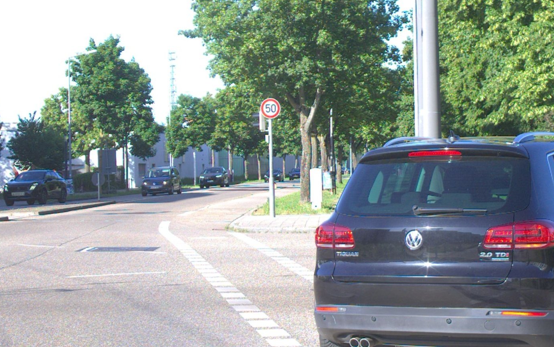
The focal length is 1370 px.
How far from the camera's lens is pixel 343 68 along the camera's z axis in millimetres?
51139

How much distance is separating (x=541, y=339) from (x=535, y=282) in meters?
0.33

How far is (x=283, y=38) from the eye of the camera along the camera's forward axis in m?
49.8

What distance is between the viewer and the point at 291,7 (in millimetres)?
47535

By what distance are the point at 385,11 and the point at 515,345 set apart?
4254 cm

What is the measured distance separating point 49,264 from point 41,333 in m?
7.66

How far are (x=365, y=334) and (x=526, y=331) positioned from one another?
1.00m

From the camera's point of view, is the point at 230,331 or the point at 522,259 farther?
the point at 230,331

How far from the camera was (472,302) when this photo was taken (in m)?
8.12

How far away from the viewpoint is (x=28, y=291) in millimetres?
16035

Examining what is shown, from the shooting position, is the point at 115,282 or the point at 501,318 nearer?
the point at 501,318

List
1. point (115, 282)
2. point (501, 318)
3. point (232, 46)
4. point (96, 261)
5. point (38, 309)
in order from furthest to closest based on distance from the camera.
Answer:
point (232, 46) > point (96, 261) > point (115, 282) > point (38, 309) > point (501, 318)

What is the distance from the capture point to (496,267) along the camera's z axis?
8.11 metres

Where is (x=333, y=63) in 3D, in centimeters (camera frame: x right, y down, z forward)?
(201, -391, 4887)

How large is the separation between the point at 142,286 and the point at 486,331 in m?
8.88

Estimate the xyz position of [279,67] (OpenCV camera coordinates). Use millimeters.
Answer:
(98, -3838, 49788)

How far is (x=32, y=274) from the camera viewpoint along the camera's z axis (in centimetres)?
1816

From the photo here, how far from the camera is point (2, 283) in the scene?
1686cm

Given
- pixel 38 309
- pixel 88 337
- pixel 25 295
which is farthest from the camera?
pixel 25 295

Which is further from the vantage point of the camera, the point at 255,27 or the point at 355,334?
the point at 255,27

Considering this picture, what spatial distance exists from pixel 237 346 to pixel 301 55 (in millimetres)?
39668

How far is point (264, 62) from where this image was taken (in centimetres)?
4973

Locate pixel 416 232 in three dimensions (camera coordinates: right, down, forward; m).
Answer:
(0.84, 0.35, 8.24)
